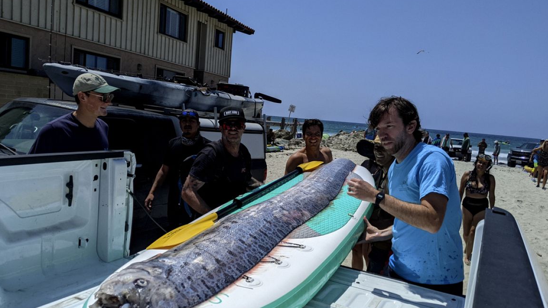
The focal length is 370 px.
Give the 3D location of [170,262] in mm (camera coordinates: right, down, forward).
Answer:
(-578, 607, 2028)

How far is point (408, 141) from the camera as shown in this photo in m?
2.37

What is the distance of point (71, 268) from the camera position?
93.7 inches

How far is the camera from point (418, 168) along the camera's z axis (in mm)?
2226

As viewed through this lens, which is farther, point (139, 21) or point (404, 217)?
point (139, 21)

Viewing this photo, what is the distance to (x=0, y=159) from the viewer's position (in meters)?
1.88

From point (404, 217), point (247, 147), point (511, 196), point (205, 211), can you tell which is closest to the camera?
point (404, 217)

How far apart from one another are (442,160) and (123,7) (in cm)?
1313

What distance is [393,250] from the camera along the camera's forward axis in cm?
257

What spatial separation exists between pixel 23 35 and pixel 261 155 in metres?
8.36

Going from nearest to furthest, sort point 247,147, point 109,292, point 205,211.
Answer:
point 109,292 < point 205,211 < point 247,147

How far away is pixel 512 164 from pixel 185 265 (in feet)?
95.2

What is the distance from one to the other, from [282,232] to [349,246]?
0.60m

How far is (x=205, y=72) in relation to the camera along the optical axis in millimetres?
16617

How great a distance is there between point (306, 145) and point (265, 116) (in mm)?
1993

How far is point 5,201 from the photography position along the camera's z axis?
78.6 inches

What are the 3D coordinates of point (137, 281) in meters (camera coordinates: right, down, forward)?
(-0.68, 0.64, 1.82)

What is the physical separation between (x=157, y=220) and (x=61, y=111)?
64.0 inches

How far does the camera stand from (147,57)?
1366cm

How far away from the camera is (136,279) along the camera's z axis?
183cm

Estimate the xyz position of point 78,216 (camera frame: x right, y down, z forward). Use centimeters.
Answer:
(-130, 41, 242)

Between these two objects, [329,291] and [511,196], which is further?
[511,196]

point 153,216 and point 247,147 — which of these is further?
point 247,147
